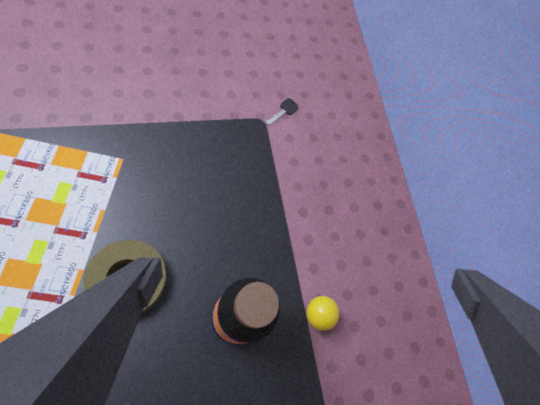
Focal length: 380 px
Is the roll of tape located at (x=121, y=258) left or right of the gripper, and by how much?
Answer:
left by 16.5 cm
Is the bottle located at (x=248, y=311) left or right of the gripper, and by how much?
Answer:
left by 3.8 cm
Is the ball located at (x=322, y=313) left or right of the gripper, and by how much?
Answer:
right by 1.9 cm
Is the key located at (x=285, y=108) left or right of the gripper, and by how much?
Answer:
left by 2.1 cm
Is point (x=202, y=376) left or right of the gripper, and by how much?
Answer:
left by 9.1 cm
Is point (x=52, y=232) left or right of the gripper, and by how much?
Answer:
left by 23.5 cm
